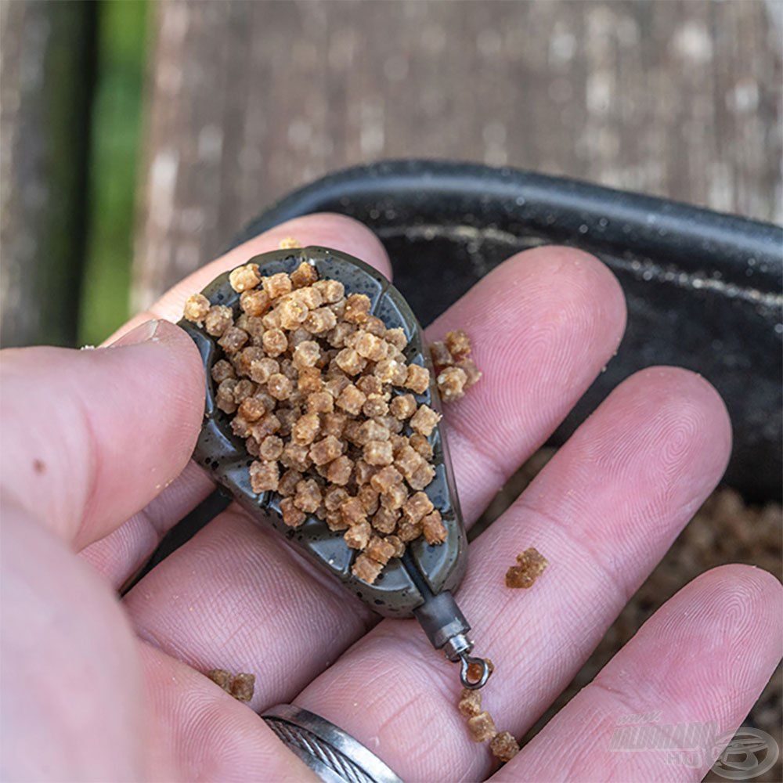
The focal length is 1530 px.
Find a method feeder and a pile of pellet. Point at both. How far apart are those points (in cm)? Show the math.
Method feeder: pixel (314, 535), depth ≈ 21.6 cm
Pile of pellet: pixel (330, 408), depth ≈ 21.3 cm
Difference in the image plane ≈ 1.8 cm
Depth difference = 21.6 - 21.3 = 0.3 cm
Straight-line distance = √(difference in the image plane² + depth difference²) = √(1.8² + 0.3²) = 1.8 cm
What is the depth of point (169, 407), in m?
0.19
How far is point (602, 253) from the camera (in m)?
0.24
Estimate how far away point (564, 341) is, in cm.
23.4
